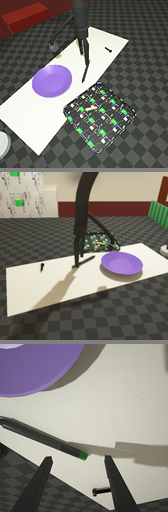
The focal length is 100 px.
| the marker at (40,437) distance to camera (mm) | 142 |
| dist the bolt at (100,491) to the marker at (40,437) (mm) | 185 |
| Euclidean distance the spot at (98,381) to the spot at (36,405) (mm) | 78 |
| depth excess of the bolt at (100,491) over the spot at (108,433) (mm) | 83 |
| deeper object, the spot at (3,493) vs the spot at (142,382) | spot at (3,493) |
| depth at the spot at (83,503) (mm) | 297 |
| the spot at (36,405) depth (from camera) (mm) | 126 |
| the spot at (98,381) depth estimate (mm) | 108 |
